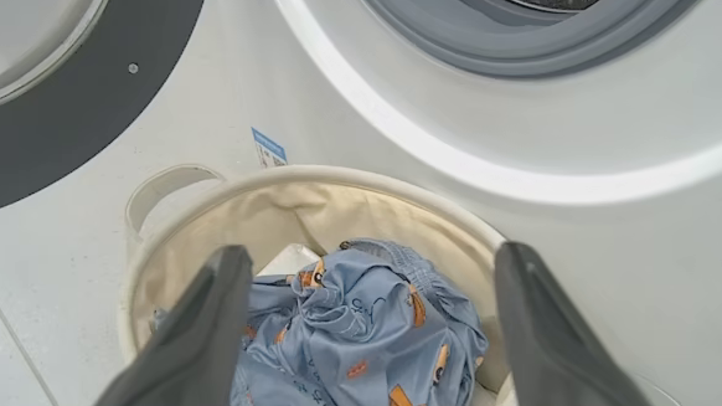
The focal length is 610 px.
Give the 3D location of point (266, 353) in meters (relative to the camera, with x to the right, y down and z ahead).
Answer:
(-0.066, 0.103, 0.426)

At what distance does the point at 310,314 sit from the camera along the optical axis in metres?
0.40

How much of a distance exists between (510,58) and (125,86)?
298mm

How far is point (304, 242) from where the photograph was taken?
57.2cm

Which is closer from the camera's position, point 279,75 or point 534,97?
point 534,97

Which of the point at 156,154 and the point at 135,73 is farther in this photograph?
the point at 156,154

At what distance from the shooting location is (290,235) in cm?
56.4

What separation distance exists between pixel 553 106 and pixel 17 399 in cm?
58.2

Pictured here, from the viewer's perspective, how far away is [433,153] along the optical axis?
0.47 m

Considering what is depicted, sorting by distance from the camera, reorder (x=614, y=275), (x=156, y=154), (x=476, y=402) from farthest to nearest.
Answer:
(x=156, y=154)
(x=476, y=402)
(x=614, y=275)

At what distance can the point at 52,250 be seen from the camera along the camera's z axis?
2.610 feet

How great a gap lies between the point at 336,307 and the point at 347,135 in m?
0.20

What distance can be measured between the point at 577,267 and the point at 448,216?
0.11 metres

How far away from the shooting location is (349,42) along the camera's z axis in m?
0.51

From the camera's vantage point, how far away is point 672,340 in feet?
1.23

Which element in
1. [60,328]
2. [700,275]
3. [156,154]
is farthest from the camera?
[156,154]

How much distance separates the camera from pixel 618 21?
310 millimetres

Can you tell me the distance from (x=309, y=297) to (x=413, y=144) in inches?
6.01

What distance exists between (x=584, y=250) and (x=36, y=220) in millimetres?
746

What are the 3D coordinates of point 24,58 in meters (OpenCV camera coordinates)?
(-0.244, -0.104, 0.438)

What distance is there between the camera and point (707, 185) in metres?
0.30

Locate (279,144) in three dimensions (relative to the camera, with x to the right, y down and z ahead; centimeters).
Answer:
(-9.1, -6.4, 67.5)

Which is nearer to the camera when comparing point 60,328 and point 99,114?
point 99,114
